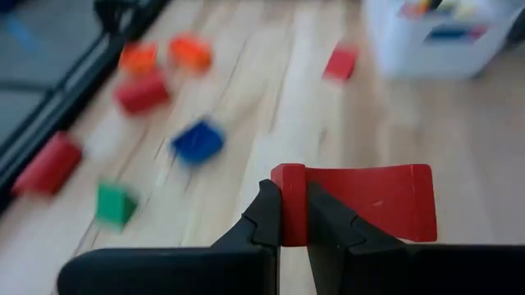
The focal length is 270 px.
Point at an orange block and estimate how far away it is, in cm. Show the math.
Location: (137, 61)
Edges: (120, 58), (155, 60)
Size in pixels = sqrt((155 - 120)**2 + (60 - 58)**2) = 35 px
Physical size ~ 4.7 cm
Depth = focal length * physical size / size in pixels = 270 * 4.7 / 35 = 36.3 cm
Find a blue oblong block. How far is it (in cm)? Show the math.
Location: (198, 143)
Edges: (180, 156), (217, 129)
Size in pixels = sqrt((217 - 180)**2 + (156 - 129)**2) = 46 px
Physical size ~ 4.5 cm
Depth = focal length * physical size / size in pixels = 270 * 4.5 / 46 = 26.4 cm
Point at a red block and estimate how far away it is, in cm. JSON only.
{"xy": [41, 180], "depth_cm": 25.0}
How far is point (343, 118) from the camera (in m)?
0.29
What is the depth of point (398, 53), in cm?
30.1
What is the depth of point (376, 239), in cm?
6.1
